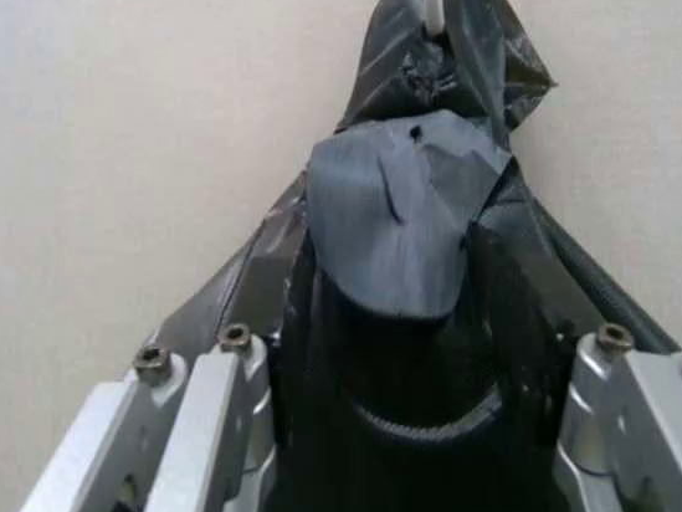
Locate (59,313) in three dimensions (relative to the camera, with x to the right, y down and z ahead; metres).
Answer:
(-0.193, 0.030, 0.278)

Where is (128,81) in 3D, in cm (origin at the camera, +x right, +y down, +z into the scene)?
(-13.7, -8.4, 26.0)

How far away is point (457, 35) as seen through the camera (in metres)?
0.14

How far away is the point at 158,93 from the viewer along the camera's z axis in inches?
9.87

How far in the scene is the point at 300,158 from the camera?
0.696 ft

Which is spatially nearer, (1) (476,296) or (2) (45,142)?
(1) (476,296)

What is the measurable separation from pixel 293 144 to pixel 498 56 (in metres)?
0.11

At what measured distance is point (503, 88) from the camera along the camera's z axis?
141mm

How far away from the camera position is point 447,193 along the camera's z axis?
126 mm

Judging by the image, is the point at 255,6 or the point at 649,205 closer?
the point at 649,205

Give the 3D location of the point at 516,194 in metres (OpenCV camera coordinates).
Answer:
(0.058, -0.015, 0.132)

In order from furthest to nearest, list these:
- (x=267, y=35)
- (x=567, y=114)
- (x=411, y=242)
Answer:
1. (x=267, y=35)
2. (x=567, y=114)
3. (x=411, y=242)

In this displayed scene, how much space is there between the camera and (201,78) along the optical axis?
238 mm

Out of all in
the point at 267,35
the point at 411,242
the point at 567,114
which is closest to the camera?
the point at 411,242

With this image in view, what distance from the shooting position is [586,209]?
16.4cm

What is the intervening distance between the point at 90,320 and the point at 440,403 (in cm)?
23.8

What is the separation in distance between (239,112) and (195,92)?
3.3cm

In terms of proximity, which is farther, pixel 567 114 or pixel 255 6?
pixel 255 6

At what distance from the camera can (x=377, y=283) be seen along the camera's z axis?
4.88 inches

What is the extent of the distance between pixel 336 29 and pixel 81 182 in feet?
0.63

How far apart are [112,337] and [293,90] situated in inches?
6.49

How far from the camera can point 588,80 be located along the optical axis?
6.49 inches

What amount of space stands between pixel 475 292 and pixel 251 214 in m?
0.14
